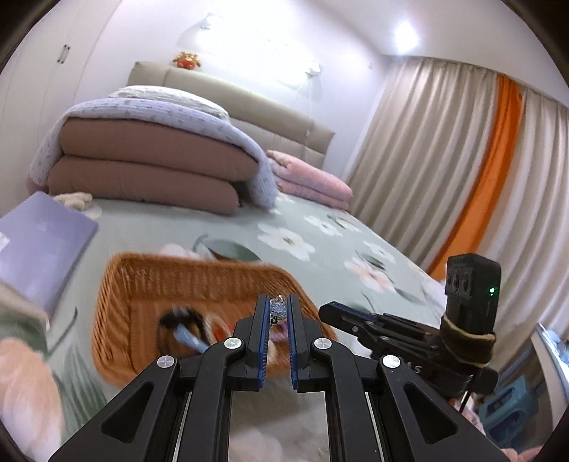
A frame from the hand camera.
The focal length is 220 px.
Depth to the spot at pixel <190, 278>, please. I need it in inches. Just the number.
11.7
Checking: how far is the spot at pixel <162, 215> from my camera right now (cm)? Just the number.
50.7
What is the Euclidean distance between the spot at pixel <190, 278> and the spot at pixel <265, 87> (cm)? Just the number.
188.1
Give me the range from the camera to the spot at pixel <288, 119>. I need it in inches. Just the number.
65.0
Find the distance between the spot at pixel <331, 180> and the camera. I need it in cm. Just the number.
147.6
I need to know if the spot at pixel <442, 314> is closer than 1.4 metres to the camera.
Yes
